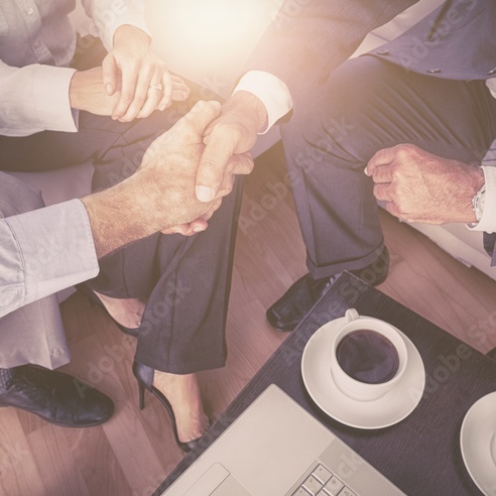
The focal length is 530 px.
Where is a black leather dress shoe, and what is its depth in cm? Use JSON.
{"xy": [48, 397], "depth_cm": 96.6}
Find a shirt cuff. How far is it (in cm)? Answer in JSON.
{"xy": [54, 247], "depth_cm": 64.3}
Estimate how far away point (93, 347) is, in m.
1.09
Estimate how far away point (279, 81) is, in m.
0.88
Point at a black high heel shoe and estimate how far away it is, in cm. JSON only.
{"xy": [149, 385], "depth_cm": 96.1}
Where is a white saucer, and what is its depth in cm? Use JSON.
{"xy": [355, 407], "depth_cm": 56.2}
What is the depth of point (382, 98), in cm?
95.8
